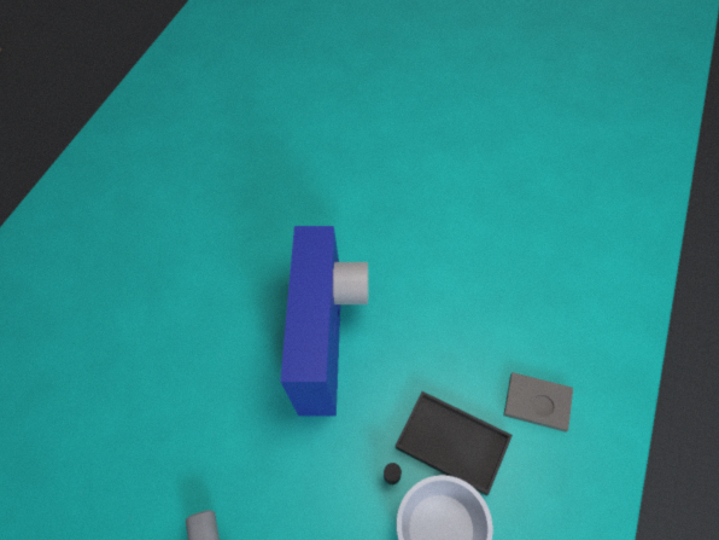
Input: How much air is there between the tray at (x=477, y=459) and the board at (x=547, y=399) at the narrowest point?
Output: About 20 millimeters.
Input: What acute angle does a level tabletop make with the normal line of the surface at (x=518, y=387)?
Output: About 90 degrees.
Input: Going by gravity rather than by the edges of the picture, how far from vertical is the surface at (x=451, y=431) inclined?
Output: About 90 degrees.
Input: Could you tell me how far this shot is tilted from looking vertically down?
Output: About 30 degrees.
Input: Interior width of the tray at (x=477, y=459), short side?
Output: About 63 millimeters.
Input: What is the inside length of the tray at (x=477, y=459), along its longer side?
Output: About 104 millimeters.
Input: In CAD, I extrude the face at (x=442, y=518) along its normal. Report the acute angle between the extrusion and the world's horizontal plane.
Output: About 90 degrees.
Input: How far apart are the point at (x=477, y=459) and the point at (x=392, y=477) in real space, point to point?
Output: About 99 millimeters.
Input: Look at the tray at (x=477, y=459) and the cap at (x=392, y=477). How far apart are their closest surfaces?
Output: About 18 millimeters.
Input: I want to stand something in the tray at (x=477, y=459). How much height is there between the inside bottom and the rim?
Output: About 11 millimeters.
